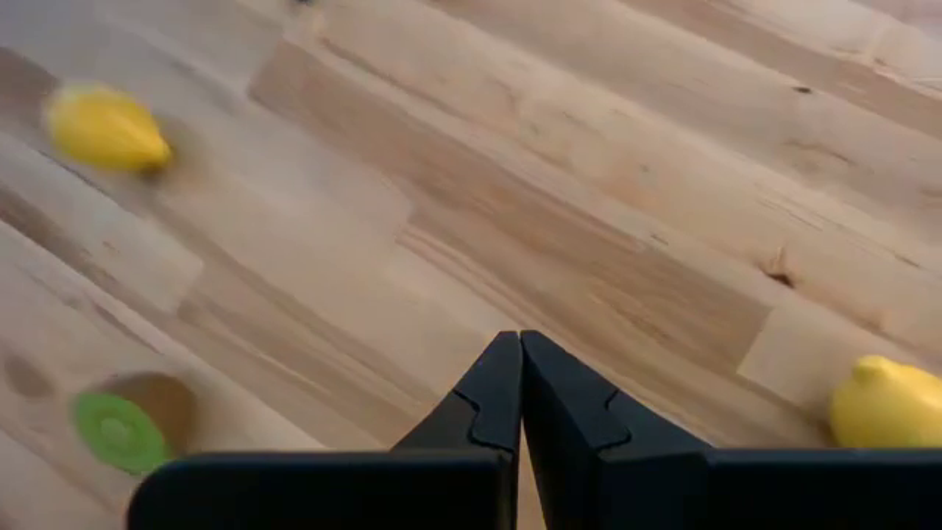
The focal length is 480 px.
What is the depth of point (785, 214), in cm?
22.8
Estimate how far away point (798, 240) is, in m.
0.227
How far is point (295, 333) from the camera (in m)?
0.256
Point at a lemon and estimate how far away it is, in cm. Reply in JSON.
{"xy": [103, 130], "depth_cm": 24.0}
